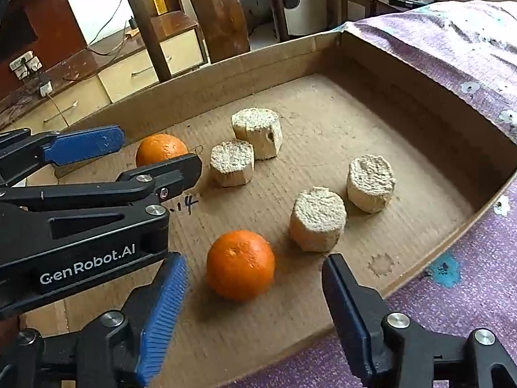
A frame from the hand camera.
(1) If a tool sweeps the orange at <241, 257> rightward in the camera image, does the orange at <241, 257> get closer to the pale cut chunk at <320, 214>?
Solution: yes
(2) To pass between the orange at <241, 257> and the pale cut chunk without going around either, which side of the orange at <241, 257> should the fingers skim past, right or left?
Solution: right
